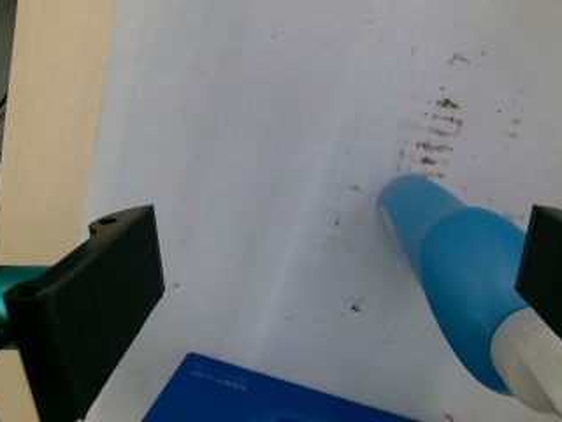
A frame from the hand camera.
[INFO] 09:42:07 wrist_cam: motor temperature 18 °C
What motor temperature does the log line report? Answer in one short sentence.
The log line reports a motor temperature of 18 °C.
What's nearer the camera in this picture, the surface at <360, 389> or the surface at <292, 39>? Tell me briefly.
The surface at <292, 39> is closer to the camera.
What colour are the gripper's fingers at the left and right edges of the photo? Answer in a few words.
Black
Which of the two, the surface at <374, 166> or the surface at <21, 401>, is further from the camera? Tell me briefly.
The surface at <21, 401>, by depth.
Of the two, the blue bottle at <461, 264> and the surface at <540, 87>, which is closest to the camera? Tell me briefly.
The blue bottle at <461, 264>, I think.
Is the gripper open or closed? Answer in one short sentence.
The gripper is open.
Guess how far the surface at <16, 101> is from the lens. Answer in millimeters. Tell me briefly.
342 mm from the camera.
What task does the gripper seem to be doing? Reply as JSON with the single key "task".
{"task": "reaching to grasp a bottle"}
